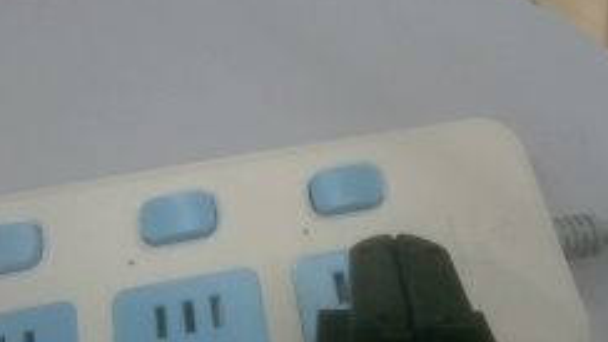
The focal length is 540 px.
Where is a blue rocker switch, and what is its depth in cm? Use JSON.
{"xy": [180, 215], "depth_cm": 13.2}
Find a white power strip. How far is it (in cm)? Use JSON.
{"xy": [193, 320], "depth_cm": 12.5}
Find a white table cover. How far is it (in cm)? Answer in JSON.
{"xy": [128, 58], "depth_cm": 18.9}
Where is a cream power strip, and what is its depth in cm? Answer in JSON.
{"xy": [492, 195], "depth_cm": 14.1}
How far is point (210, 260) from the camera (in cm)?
13.0
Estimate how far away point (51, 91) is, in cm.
18.2
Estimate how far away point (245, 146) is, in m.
0.18
